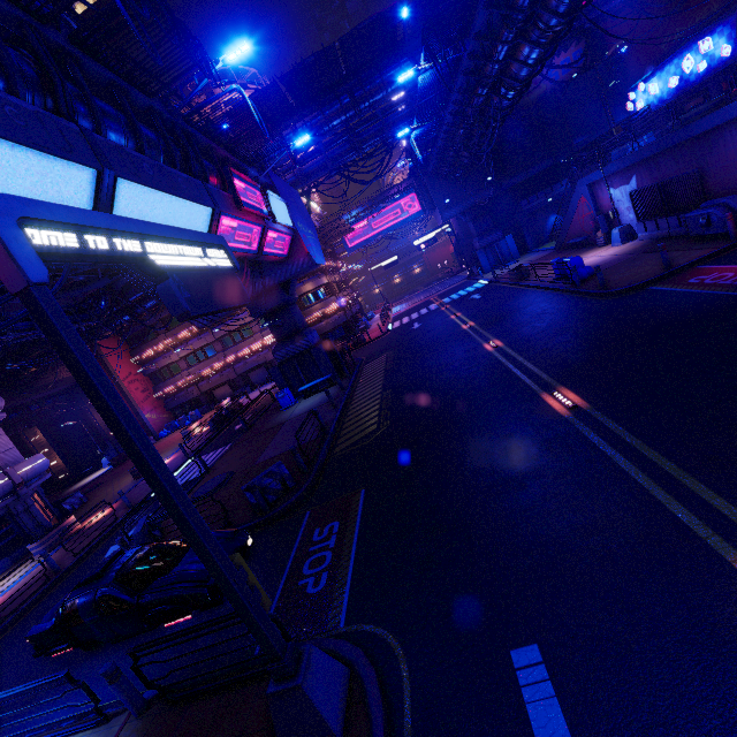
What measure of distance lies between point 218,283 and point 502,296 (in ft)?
75.1

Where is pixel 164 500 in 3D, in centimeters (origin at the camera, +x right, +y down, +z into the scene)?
(-233, 150, 420)

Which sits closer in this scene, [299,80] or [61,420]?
[299,80]

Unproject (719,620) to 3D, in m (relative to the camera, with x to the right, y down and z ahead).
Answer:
(3.87, 2.78, 4.07)

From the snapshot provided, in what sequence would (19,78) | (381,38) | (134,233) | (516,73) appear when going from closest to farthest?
(134,233), (19,78), (516,73), (381,38)

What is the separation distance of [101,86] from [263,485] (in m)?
11.9

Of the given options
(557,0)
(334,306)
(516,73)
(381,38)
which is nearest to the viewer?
(557,0)

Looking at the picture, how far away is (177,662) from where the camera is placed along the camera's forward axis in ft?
24.3

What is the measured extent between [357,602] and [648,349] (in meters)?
9.81

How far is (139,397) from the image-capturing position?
40844 mm

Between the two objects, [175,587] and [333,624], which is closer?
[333,624]

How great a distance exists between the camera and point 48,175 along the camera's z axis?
6.81 metres

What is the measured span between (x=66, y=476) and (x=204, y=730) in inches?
1919

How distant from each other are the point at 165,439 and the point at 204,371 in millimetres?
8182

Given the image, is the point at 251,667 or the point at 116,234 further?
the point at 251,667

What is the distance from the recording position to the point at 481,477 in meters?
8.34

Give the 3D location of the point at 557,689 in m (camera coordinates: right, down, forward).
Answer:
(2.14, 3.63, 4.17)

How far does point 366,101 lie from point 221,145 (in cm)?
1789

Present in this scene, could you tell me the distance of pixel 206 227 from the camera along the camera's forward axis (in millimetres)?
12625

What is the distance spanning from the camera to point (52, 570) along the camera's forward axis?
15.3 m

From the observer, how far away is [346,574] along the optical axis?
7516mm

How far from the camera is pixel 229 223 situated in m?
14.1

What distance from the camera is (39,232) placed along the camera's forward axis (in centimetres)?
405
